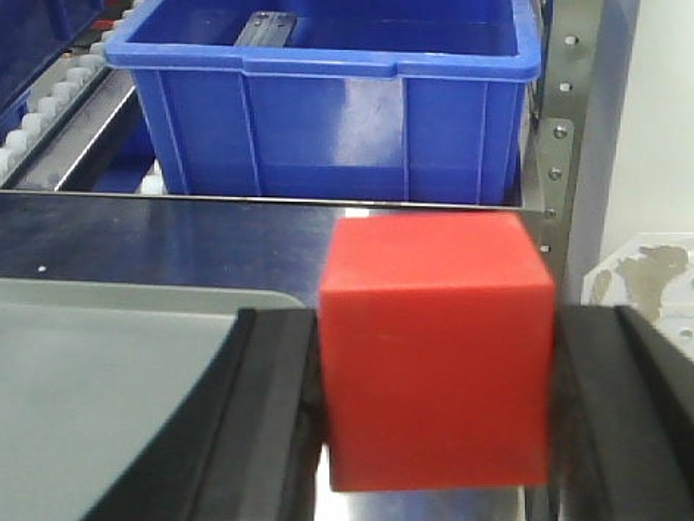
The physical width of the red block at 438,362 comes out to 35 mm.
